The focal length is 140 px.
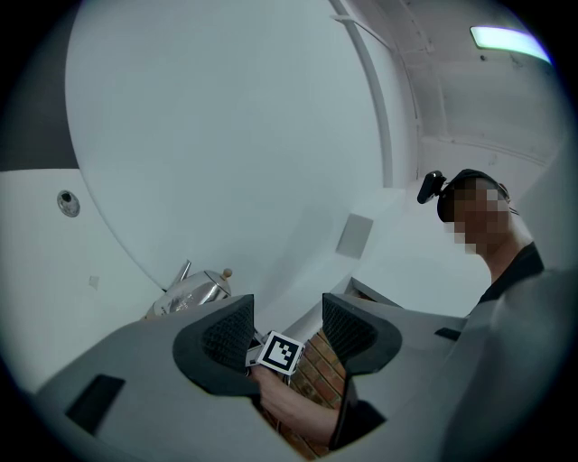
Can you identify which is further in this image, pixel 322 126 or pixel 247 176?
pixel 322 126

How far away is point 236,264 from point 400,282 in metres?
0.714

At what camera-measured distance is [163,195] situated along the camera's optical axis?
280mm

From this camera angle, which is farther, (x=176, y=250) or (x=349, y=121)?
(x=349, y=121)

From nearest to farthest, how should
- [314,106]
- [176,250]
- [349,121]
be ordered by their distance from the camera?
[176,250], [314,106], [349,121]

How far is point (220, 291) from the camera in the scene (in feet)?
0.975

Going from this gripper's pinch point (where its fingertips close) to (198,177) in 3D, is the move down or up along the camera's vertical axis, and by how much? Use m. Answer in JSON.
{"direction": "up", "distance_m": 0.194}

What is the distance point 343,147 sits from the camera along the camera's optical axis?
1.857 feet

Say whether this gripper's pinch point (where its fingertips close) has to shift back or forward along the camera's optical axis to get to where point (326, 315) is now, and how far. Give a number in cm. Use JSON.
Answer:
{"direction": "back", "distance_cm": 2.4}

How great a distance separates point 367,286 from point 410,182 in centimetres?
132.9

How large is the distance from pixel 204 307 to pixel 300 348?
25.3cm

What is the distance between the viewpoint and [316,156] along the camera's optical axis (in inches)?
19.71

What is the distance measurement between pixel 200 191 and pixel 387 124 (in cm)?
109.3

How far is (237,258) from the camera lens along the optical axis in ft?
1.473

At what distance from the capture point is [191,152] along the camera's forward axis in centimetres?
28.8

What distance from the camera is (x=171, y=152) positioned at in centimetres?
25.7

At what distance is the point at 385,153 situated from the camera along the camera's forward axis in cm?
75.4

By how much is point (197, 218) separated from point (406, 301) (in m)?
0.831

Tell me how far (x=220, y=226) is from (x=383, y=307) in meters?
0.423

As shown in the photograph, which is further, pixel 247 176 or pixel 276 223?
pixel 276 223

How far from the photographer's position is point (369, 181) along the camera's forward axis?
0.758 m

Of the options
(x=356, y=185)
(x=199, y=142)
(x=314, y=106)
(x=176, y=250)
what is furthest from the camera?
(x=356, y=185)

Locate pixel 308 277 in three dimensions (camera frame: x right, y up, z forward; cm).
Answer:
(10.1, -24.6, 65.8)

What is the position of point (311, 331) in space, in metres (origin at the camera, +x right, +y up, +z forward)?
(0.112, -0.511, 0.575)

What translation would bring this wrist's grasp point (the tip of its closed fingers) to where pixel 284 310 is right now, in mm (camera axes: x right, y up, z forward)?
(-27, -307, 433)

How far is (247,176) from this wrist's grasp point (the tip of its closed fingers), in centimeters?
37.7

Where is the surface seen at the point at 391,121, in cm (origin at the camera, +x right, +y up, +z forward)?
(69.3, 72.6, 63.7)
